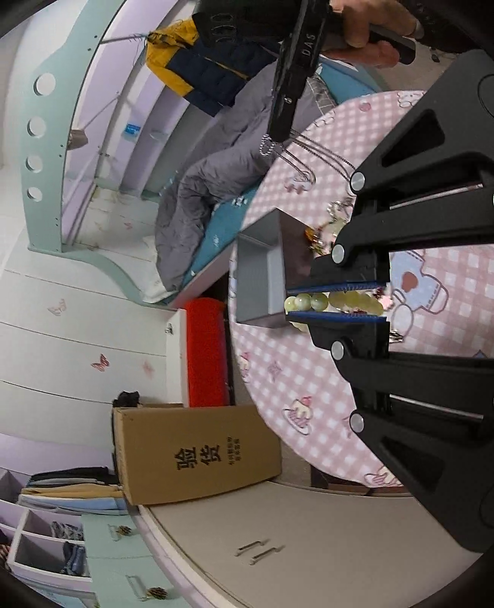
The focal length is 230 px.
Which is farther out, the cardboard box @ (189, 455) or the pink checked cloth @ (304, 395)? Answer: Farther: the cardboard box
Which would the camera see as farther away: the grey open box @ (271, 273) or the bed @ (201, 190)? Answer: The bed lies farther out.
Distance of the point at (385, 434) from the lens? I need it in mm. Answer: I'd say 51 millimeters.
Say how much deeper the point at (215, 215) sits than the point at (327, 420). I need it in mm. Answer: The point at (215, 215) sits 1050 millimeters further back.
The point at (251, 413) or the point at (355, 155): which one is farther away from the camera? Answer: The more distant is the point at (251, 413).
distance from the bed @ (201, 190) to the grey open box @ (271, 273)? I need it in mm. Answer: 1003 millimeters or so.
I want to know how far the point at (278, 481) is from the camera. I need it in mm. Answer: Its depth is about 981 millimeters.
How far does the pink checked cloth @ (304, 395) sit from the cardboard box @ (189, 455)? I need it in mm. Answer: They're about 831 millimeters apart.
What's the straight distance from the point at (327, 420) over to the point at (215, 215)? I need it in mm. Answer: I'd say 1248 millimeters.
